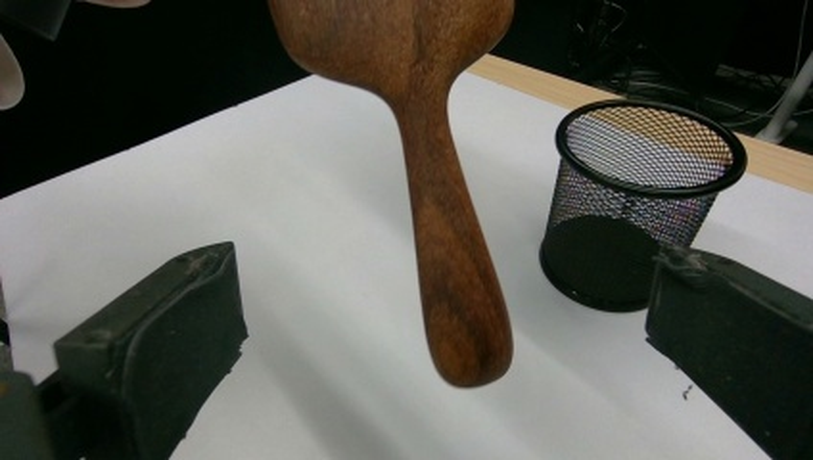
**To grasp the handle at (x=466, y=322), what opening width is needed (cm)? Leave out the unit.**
2.2

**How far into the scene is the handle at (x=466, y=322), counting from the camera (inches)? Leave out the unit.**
5.5

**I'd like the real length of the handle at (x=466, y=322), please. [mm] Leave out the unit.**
99

